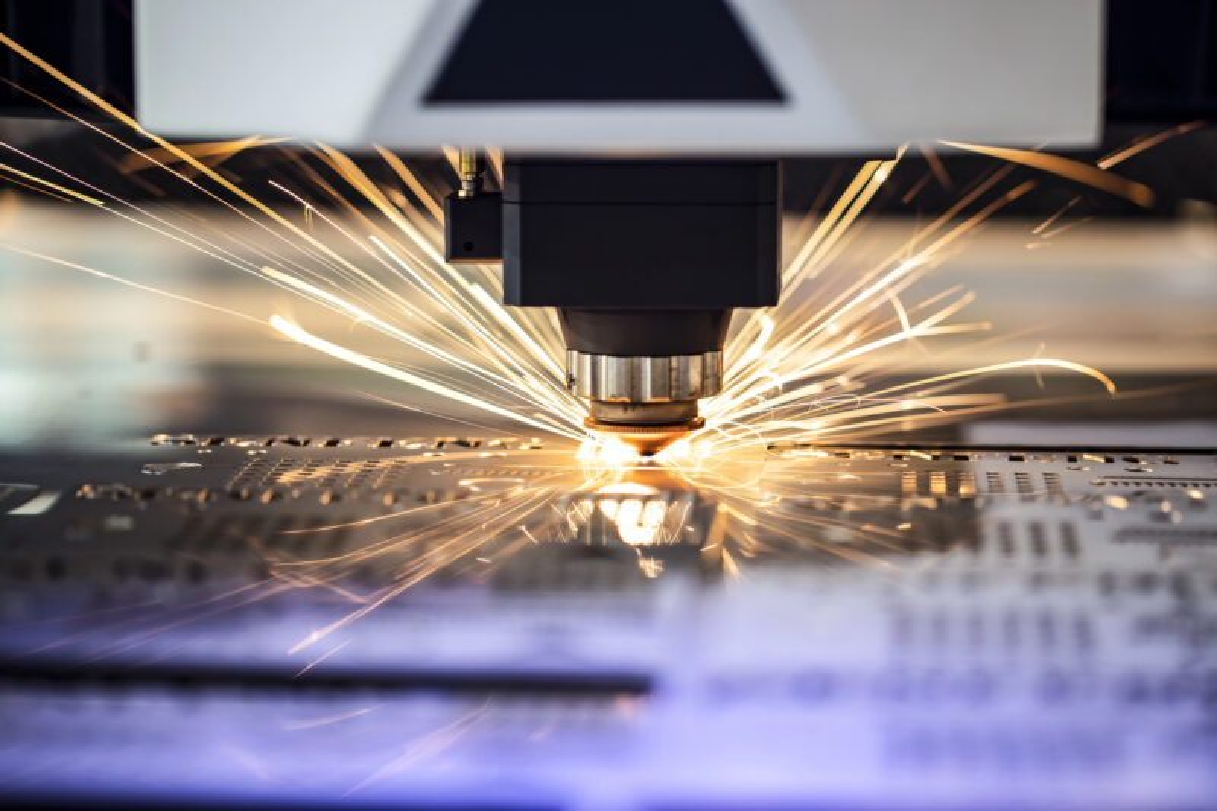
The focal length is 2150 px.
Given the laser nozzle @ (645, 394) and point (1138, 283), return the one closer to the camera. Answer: The laser nozzle @ (645, 394).
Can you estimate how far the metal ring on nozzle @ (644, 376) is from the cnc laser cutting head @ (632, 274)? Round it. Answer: 4 centimeters.
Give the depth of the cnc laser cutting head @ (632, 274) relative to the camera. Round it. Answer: 60 centimeters.
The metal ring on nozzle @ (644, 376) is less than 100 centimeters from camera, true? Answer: Yes.
